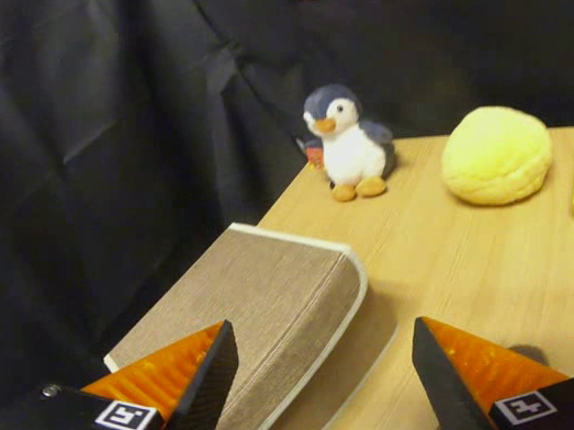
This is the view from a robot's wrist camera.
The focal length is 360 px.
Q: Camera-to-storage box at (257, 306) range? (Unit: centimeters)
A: 32.8
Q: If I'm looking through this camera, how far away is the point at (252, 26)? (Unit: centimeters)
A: 88.9
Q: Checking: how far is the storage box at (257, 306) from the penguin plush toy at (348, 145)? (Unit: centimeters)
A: 39.9
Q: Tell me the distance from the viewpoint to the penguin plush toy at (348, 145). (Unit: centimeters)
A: 61.7
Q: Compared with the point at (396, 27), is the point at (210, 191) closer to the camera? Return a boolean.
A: False
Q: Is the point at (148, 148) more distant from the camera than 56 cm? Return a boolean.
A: True
